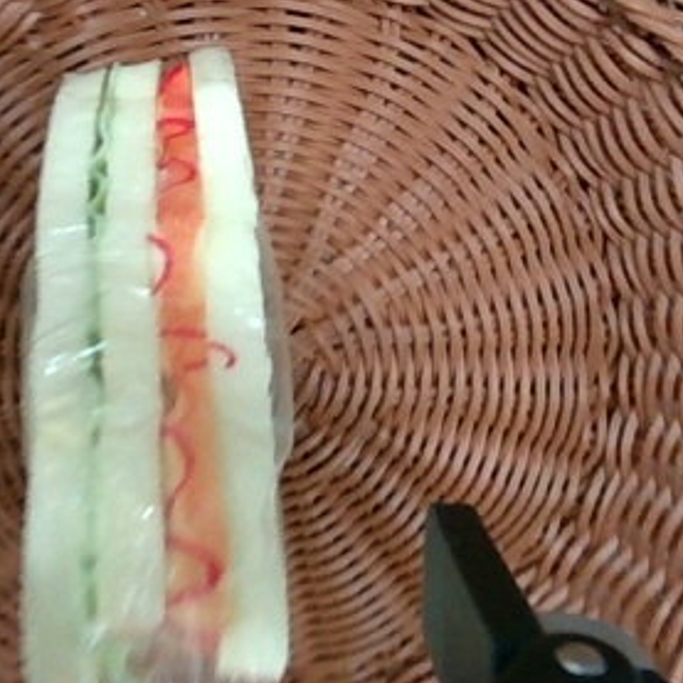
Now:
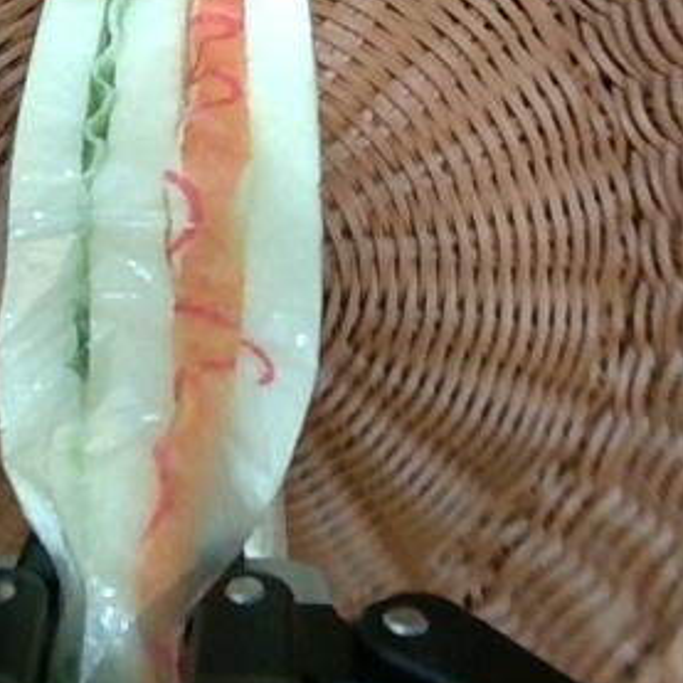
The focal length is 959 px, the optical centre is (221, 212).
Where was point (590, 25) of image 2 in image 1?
[567, 137]
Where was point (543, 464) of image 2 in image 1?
[546, 519]
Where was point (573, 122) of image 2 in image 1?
[557, 218]
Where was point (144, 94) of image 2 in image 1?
[222, 228]
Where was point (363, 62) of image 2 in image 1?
[378, 177]
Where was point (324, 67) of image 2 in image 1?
[344, 182]
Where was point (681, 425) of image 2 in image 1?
[666, 479]
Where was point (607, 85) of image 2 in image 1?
[584, 186]
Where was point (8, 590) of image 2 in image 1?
on the gripper
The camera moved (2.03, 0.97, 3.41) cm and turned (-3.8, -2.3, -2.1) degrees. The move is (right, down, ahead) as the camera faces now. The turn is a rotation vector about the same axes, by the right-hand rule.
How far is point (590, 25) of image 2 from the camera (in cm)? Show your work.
In image 1: (567, 137)
Lens distortion: small
With the camera's turn undone = (567, 137) rotated by (3.8, 2.3, 2.1) degrees = (618, 85)
Parallax in y = 85 - 25 = 60 px
Pixels from centre = 85 - 212 = -127 px
Depth = (focal length * move down - pixels from centre * move ahead) / parallax = (959 * 0.97 - (-127) * 3.41) / 60 = (930.23 - (-433.07)) / 60 = 1363.3 / 60 = 22.7 cm
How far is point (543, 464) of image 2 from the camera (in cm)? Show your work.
In image 1: (546, 519)
Lens distortion: small
With the camera's turn undone = (546, 519) rotated by (3.8, 2.3, 2.1) degrees = (572, 466)
Parallax in x = 572 - 543 = 29 px
Pixels from centre = 572 - 221 = 351 px
Depth = (focal length * move right - pixels from centre * move ahead) / parallax = (959 * 2.03 - 351 * 3.41) / 29 = (1946.77 - 1196.91) / 29 = 749.86 / 29 = 25.9 cm
